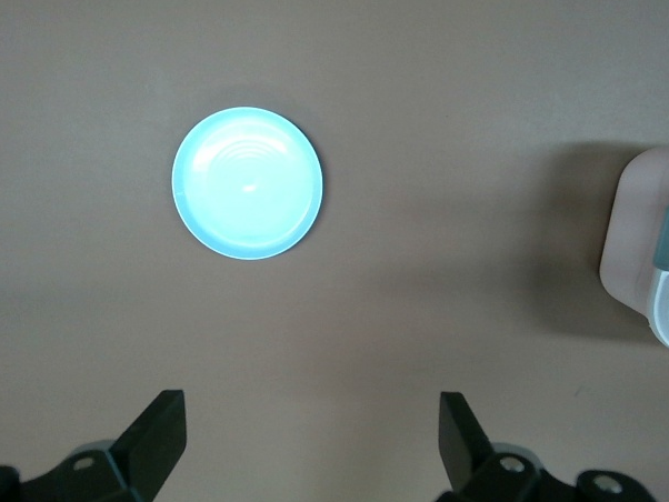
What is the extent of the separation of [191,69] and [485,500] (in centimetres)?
55.5

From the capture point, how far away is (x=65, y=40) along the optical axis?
52.2 cm

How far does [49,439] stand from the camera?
61.9 centimetres

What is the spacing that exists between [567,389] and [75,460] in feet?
2.090

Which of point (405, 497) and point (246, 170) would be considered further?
point (405, 497)

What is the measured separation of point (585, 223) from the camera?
549mm

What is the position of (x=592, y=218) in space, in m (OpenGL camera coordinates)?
(0.333, 0.042, -0.547)

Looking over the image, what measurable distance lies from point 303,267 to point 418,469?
1.117ft

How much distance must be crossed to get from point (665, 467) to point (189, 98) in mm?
828

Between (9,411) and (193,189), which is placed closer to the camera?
(193,189)

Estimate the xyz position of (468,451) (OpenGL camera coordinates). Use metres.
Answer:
(0.036, -0.054, -0.114)

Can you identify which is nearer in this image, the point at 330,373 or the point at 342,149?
the point at 342,149

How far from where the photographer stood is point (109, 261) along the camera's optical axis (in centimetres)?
57.1

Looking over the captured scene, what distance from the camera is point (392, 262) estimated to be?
56.3 cm

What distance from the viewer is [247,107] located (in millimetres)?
516

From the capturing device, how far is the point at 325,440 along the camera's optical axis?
24.09 inches

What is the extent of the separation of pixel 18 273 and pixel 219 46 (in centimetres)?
40.2

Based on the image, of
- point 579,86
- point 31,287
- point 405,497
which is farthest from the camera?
point 405,497

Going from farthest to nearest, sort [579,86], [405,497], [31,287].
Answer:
[405,497], [31,287], [579,86]

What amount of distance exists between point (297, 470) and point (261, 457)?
55 mm

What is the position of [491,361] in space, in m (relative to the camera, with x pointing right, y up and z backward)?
(0.216, -0.152, -0.585)

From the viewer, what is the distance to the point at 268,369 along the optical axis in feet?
1.947

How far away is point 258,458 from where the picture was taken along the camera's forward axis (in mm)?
619
